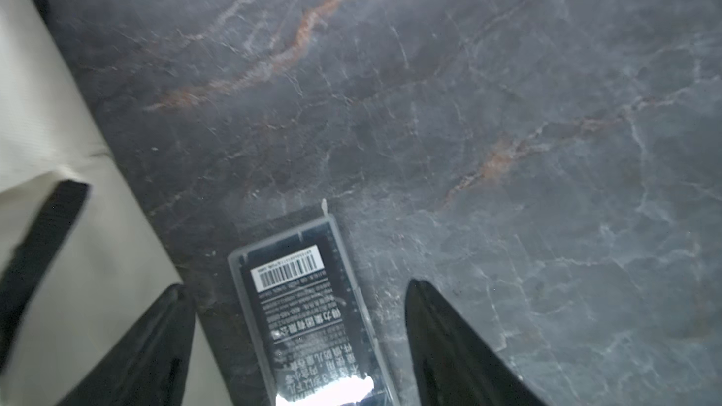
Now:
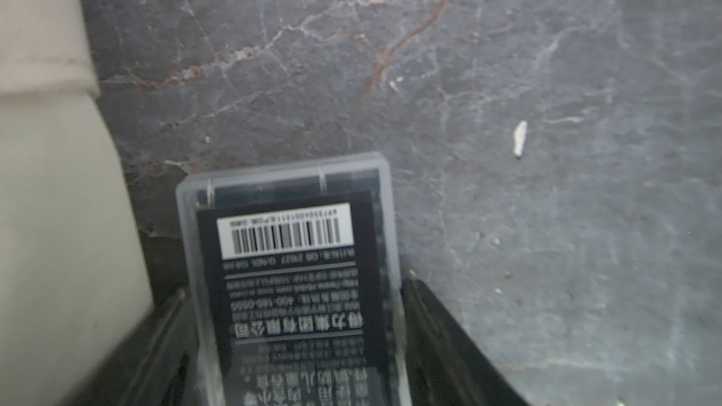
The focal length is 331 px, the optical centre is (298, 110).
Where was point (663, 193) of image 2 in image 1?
[406, 222]
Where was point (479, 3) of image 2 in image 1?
[287, 145]
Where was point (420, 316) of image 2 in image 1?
on the gripper
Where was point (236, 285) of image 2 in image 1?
moved
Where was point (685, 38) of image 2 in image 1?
[389, 139]
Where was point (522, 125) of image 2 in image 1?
[323, 201]
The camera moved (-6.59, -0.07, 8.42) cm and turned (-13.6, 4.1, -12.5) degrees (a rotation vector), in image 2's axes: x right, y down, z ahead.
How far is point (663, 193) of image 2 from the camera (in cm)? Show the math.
Match in image 1: (406, 222)
Lens distortion: small, but non-square pixels can throw off triangulation
Depth ≈ 8.9 cm
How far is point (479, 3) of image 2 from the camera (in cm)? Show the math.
Match in image 1: (287, 145)
Lens distortion: small
Without the rotation = (287, 145) rotated by (13.6, -4.1, 12.5) degrees = (264, 61)
Parallax in x = 264 - 479 = -215 px
Pixels from centre = 264 - 298 = -34 px
Depth = (focal length * move right - pixels from centre * move ahead) / parallax = (331 * (-6.59) - (-34) * 8.42) / (-215) = (-2181.29 - (-286.28)) / (-215) = -1895.01 / (-215) = 8.8 cm
